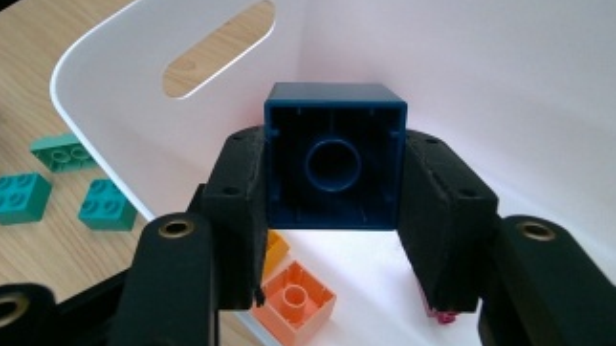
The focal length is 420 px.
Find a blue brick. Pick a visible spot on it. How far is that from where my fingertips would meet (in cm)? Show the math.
Where the fingertips would meet: pixel (330, 173), depth ≈ 11.2 cm
Blue brick: pixel (18, 201), depth ≈ 29.2 cm
Ahead = object depth − fingertip depth = 29.2 − 11.2 = 18.0 cm
Right of the fingertips ≈ -20.6 cm
Down from the fingertips ≈ 3.1 cm
Total distance = √(ahead² + right² + down²) = √(18.0² + (-20.6)² + 3.1²) = 27.5 cm
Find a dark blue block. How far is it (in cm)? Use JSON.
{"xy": [333, 123], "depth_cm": 10.6}
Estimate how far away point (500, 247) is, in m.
0.07
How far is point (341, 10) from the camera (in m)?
0.27
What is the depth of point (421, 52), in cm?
25.0
